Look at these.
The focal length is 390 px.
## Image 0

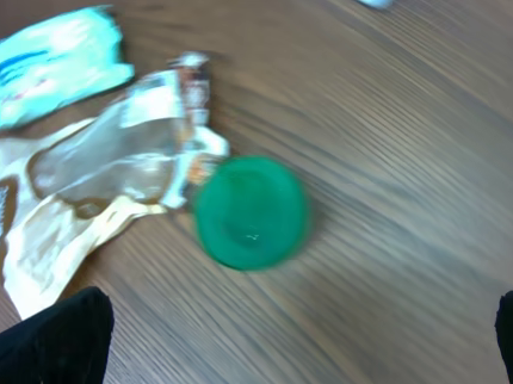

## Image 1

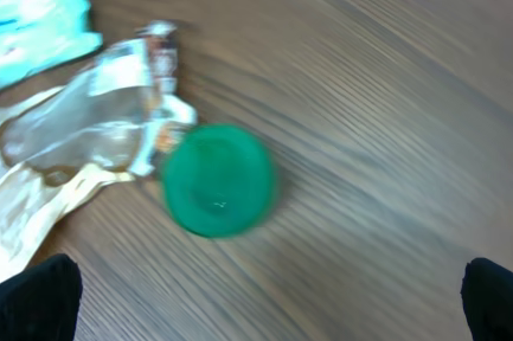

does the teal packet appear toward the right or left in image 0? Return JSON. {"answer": "left"}
